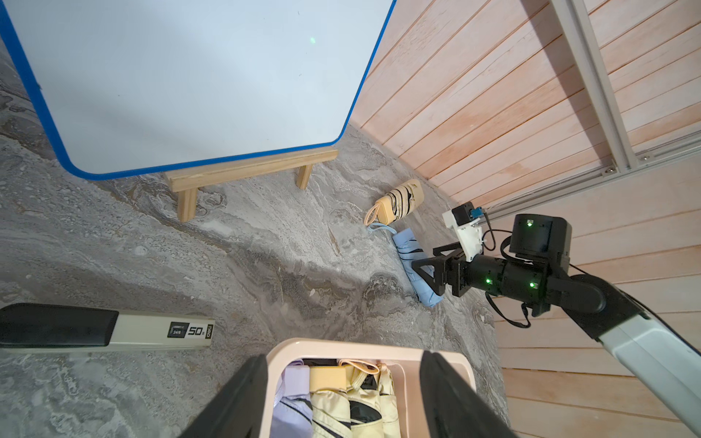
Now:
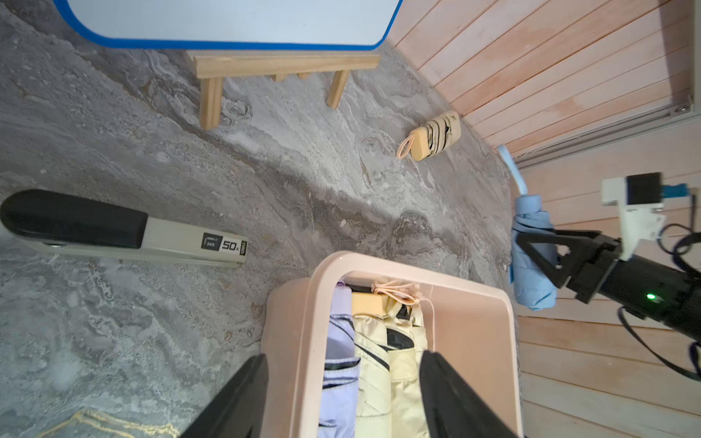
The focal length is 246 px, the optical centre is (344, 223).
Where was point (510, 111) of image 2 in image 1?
[468, 173]
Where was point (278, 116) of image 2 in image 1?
[250, 201]
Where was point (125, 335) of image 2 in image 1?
[85, 431]
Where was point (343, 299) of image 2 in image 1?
[300, 379]
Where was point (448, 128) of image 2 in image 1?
[410, 195]
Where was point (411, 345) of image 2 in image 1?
[377, 417]
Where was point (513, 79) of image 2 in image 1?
[465, 149]
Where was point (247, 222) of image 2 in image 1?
[217, 302]
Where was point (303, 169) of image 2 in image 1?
[273, 245]
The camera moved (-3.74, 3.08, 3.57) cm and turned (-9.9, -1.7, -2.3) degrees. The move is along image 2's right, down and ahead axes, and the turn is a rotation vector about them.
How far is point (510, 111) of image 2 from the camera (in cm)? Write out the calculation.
Same point in image 1: (468, 173)
Lens distortion: small
Without the rotation = (468, 173) rotated by (9.9, 1.7, 2.3) degrees = (487, 131)
Disparity in x = 487 - 510 = -23 px
Pixels from centre = 487 - 344 = 143 px
Depth = (focal length · move right - pixels from centre · move ahead) / disparity = (246 · (-3.74) - 143 · 3.57) / (-23) = (-920.04 - 510.51) / (-23) = -1430.55 / (-23) = 62.2 cm
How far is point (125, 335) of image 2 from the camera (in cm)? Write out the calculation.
Same point in image 1: (85, 431)
Lens distortion: small, but non-square pixels can throw off triangulation
Estimated depth ≈ 19.7 cm
